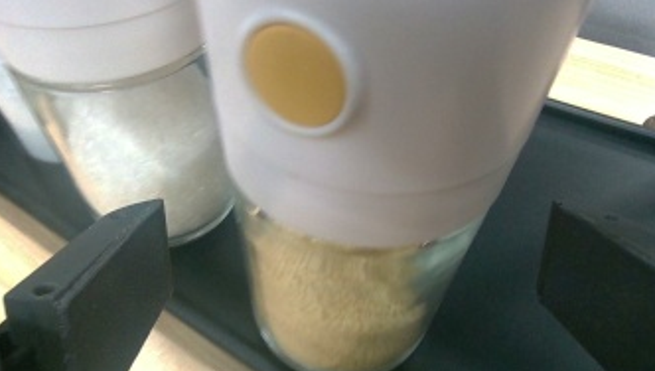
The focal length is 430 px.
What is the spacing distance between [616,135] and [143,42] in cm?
23.5

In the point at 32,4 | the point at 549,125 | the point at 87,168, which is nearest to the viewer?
the point at 32,4

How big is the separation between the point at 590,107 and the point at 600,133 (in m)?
0.021

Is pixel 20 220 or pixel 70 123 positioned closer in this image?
pixel 70 123

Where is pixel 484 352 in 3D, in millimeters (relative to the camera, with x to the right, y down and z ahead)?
(58, 62, 159)

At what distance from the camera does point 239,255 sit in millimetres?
184

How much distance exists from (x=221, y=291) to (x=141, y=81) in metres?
0.088

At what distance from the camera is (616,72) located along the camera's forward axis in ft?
0.894

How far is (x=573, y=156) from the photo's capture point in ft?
0.732

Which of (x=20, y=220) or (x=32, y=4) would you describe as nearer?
(x=32, y=4)

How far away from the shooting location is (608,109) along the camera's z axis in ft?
0.810

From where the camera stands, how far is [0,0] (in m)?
0.102

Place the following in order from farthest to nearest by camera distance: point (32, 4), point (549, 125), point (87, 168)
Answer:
point (549, 125)
point (87, 168)
point (32, 4)

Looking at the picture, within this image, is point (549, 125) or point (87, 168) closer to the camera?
point (87, 168)

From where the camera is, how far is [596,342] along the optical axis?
0.266 ft

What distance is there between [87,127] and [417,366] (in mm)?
139

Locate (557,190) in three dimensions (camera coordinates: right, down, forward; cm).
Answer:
(11.1, 0.2, 20.9)

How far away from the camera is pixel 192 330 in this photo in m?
0.162

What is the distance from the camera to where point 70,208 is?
197mm

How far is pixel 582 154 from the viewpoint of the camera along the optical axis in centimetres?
22.4

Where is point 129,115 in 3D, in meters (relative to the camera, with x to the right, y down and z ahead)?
(-0.062, -0.022, 0.133)
